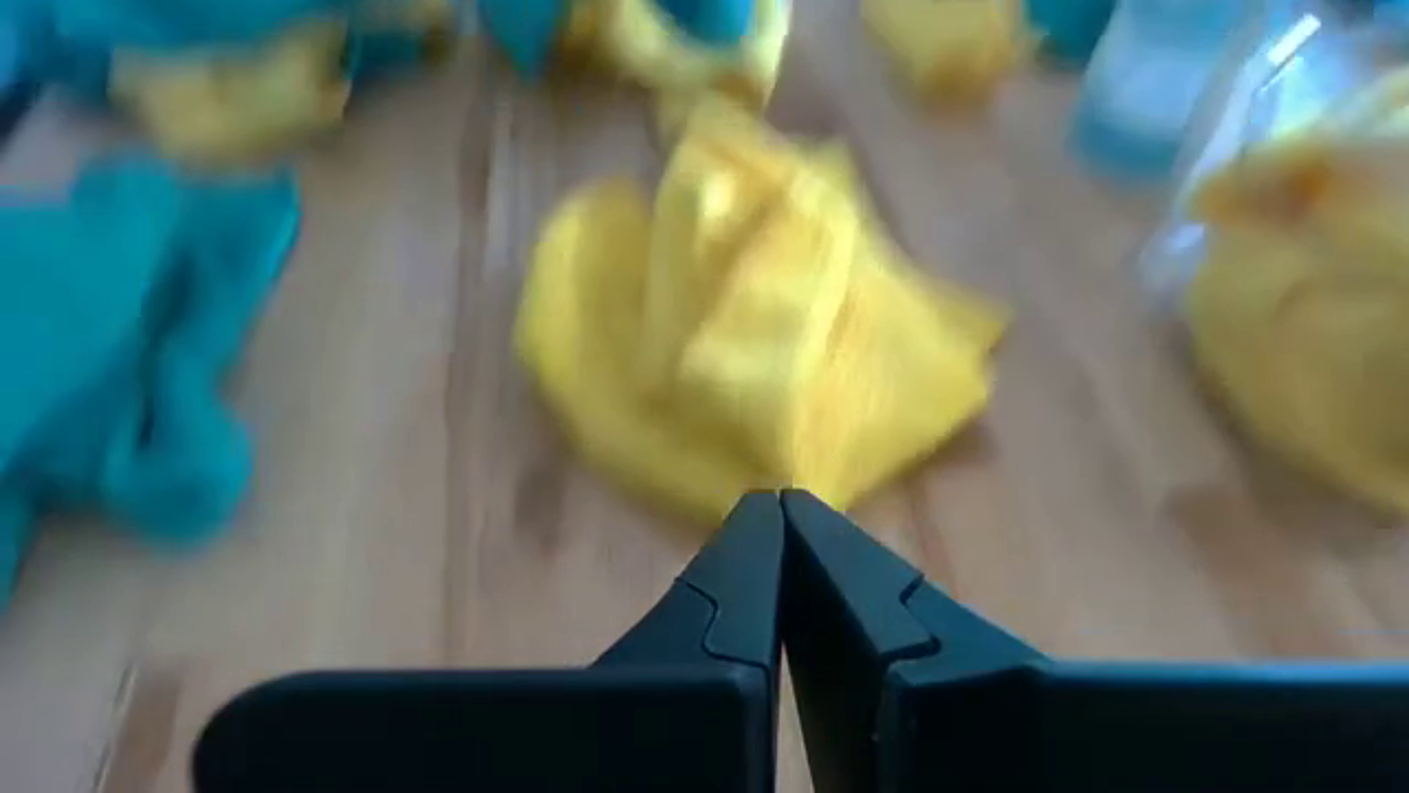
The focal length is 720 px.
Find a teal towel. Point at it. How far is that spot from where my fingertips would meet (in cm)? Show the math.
Where the fingertips would meet: at (789, 519), depth ≈ 10.9 cm
Teal towel: at (144, 261), depth ≈ 21.4 cm
Ahead = object depth - fingertip depth = 21.4 - 10.9 = 10.5 cm
Right of the fingertips ≈ -18.6 cm
Down from the fingertips ≈ -6.0 cm
Distance = √(ahead² + right² + down²) = √(10.5² + (-18.6)² + (-6.0)²) = 22.2 cm
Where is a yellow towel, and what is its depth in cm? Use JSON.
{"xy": [751, 355], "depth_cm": 19.8}
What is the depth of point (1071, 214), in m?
0.32
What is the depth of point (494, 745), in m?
0.04
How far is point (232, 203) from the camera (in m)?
0.30
